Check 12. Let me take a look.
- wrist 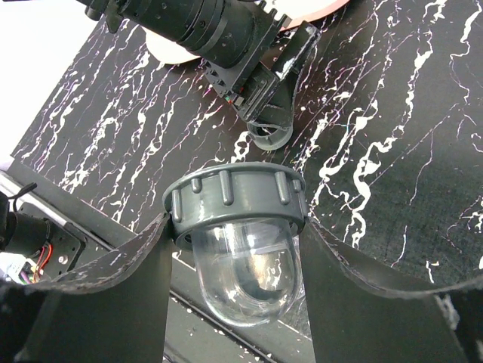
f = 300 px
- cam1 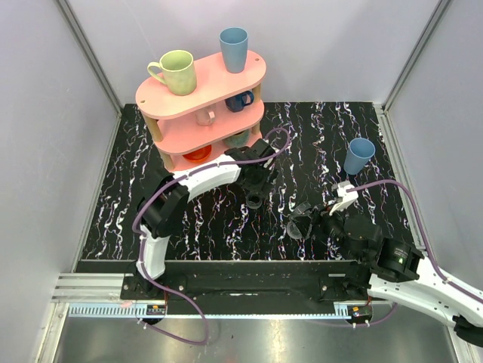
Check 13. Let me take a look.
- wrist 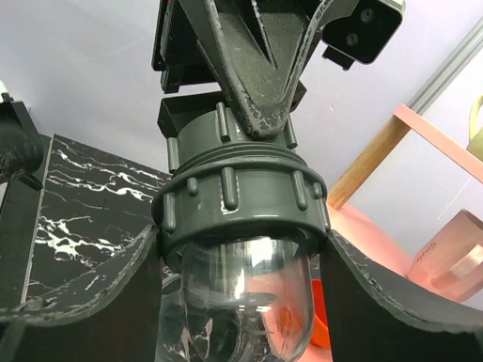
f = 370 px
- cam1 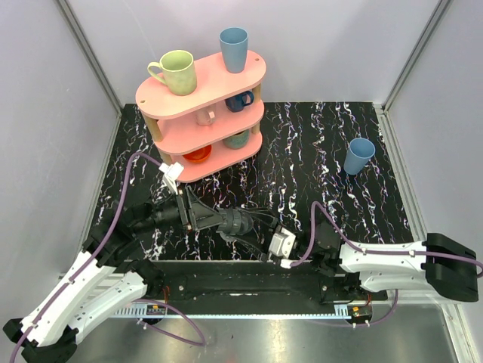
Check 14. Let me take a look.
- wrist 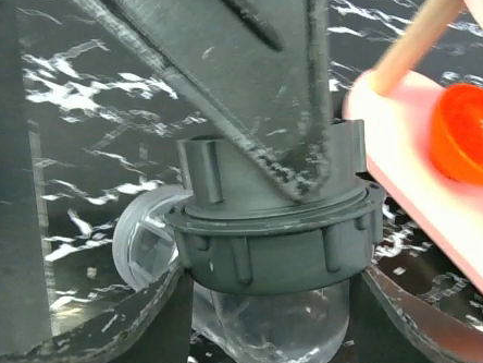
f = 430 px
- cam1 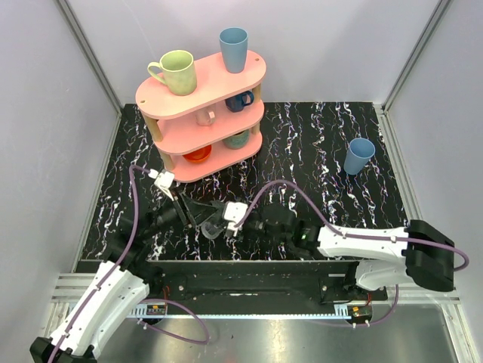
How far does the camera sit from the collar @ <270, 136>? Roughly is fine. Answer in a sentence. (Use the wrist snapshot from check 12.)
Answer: Looking through the camera, the collar @ <270, 136> is about 373 millimeters away.
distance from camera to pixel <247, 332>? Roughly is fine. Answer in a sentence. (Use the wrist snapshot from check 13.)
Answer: The distance from the camera to pixel <247, 332> is 114 millimeters.
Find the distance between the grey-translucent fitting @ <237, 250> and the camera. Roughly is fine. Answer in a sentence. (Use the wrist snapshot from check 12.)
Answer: The camera's distance to the grey-translucent fitting @ <237, 250> comes out to 113 millimeters.
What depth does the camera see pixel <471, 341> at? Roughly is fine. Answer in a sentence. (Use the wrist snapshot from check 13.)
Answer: The estimated depth of pixel <471, 341> from the camera is 49 millimeters.
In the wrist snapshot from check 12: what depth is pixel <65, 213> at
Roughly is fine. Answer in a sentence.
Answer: The distance from the camera to pixel <65, 213> is 523 millimeters.
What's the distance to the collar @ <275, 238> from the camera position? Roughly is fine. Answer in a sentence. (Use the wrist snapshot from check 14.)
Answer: The camera depth at the collar @ <275, 238> is 108 millimeters.
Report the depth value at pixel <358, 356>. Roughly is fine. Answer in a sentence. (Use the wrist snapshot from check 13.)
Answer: The range from the camera to pixel <358, 356> is 96 millimeters.
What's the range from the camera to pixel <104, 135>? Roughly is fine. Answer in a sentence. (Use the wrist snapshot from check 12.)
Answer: The range from the camera to pixel <104, 135> is 547 millimeters.
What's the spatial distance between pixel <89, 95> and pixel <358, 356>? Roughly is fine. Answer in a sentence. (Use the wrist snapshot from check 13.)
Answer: Between pixel <89, 95> and pixel <358, 356>, the distance is 651 millimeters.
